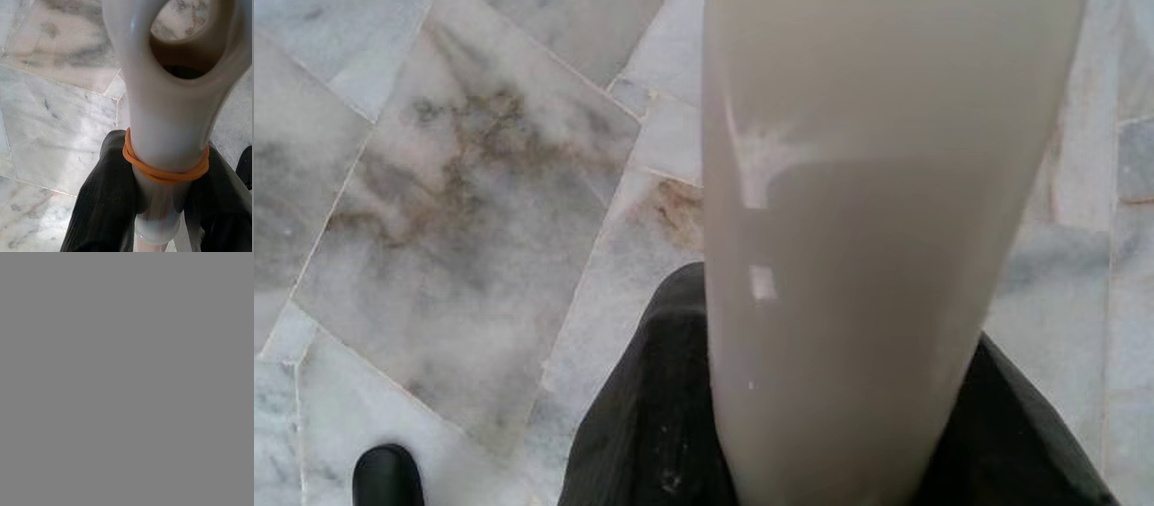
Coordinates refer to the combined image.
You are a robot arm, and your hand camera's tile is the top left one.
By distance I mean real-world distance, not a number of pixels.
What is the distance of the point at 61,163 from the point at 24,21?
0.45 m

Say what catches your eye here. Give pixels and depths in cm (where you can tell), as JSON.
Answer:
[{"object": "pale plastic handle", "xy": [175, 131]}, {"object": "orange rubber band", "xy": [161, 172]}, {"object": "marble floor", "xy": [50, 120], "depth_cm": 67.5}]

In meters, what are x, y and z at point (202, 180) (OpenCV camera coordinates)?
(0.024, 0.017, 0.064)

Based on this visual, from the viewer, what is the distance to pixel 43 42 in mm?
666

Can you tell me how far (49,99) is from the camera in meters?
0.67

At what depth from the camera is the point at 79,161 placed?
673 mm

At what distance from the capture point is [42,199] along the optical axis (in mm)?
690

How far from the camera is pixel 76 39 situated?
2.154 feet

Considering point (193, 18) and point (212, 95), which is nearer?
point (212, 95)

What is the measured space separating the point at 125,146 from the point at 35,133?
2.218 feet

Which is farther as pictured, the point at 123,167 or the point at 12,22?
the point at 12,22

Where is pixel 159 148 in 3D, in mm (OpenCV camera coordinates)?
(9, 6, 57)

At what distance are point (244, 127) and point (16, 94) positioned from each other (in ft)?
2.31

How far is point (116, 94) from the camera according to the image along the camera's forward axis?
64.9cm

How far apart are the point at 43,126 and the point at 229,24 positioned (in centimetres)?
68.1

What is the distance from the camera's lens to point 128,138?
65 mm

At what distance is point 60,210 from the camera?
0.69 metres

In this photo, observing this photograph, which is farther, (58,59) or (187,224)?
(58,59)
